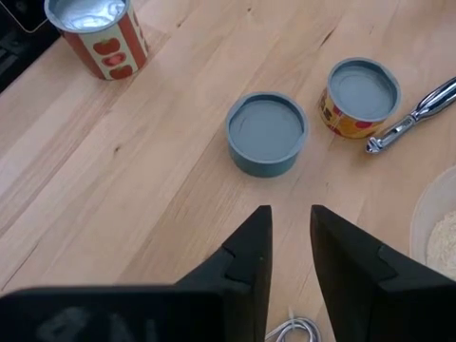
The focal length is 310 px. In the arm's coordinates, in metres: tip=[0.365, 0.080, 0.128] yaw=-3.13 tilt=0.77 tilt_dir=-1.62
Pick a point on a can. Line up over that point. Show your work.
Can: pixel (359, 100)
Where the gripper would land: (266, 266)
Error right in the image ≈ 0.077 m
Error up in the image ≈ 0.132 m
Image right, in the arm's axes = (cos(yaw), sin(yaw)) = (cos(-3.13), sin(-3.13)) = (-1.000, -0.012)
Image up, in the arm's axes = (-sin(yaw), cos(yaw)) = (0.012, -1.000)
Move = error right · image right + error up · image up = 0.077 · (-1.000, -0.012) + 0.132 · (0.012, -1.000) = (-0.075, -0.133) m
New position = tip + move = (0.365, 0.080) + (-0.075, -0.133) = (0.290, -0.053) m
Distance to move = √((-0.075)² + (-0.133)²) = 0.153 m
Lined up to begin with (within 0.02 m)? 0.153 ≥ 0.02, so no
